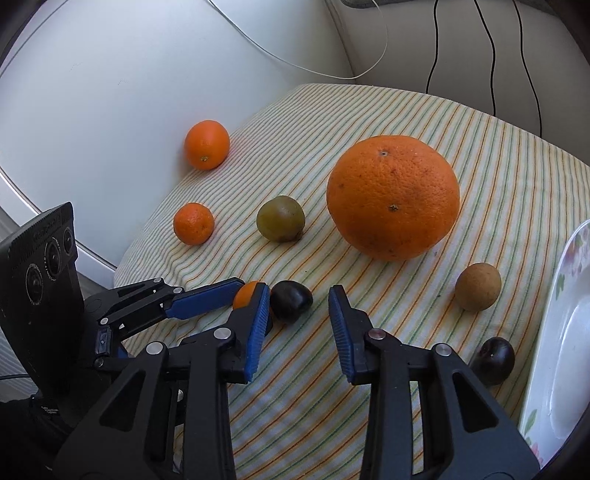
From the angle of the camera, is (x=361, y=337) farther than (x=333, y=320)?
No

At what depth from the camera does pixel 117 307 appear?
0.120 meters

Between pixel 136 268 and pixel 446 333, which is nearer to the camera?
pixel 446 333

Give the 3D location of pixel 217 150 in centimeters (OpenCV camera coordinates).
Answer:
(-9.9, -10.3, 25.7)

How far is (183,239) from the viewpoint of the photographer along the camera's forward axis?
0.605 ft

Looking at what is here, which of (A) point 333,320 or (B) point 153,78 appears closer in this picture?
(A) point 333,320

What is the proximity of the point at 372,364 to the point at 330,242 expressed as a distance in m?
0.093

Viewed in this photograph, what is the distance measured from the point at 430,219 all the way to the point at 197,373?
0.104 m

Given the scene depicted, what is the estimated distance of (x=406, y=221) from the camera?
0.289 ft

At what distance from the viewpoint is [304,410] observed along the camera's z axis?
0.092 m

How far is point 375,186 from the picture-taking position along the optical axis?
93mm

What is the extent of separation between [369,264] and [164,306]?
0.446 feet

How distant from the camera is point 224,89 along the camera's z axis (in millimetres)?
279

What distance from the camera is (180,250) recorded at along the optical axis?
0.204 m

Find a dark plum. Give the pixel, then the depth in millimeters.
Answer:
(291, 301), 116 millimeters

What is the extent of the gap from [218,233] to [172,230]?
0.081 m

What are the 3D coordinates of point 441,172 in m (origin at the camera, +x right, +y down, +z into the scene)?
(0.066, -0.027, 0.085)

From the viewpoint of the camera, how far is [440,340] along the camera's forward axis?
88 mm

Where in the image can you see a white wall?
(111, 92)
